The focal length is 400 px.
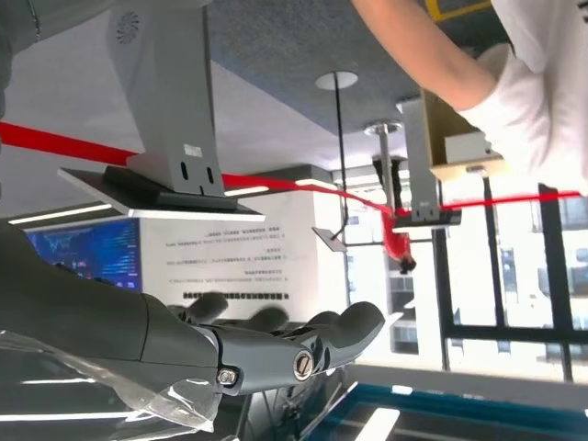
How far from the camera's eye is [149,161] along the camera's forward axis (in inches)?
39.92

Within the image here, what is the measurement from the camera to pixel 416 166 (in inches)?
124.57

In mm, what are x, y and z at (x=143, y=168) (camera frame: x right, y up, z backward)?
(-399, 138, -1023)

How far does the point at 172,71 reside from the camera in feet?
3.48

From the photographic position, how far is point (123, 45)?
41.74 inches

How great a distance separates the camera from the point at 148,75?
101.6cm

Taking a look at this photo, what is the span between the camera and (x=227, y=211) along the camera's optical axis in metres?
1.11

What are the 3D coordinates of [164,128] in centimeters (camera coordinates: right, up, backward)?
(-33.2, 23.7, -99.6)

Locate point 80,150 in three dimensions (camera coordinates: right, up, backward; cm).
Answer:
(-53.5, 17.7, -95.1)

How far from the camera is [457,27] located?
2367 mm

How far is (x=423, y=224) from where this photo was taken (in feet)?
10.36

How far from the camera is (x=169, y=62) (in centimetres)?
105.6
